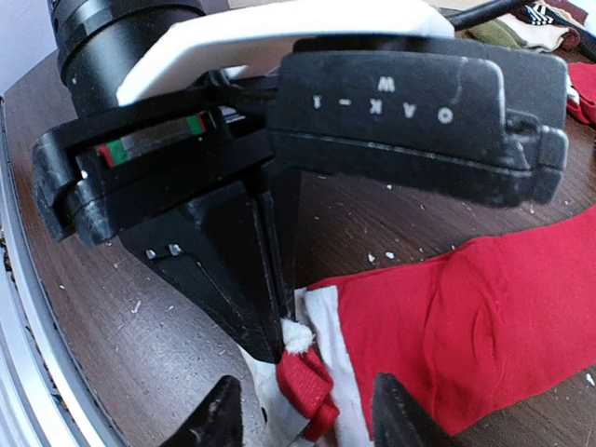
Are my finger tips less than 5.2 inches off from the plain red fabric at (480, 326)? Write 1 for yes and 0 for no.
1
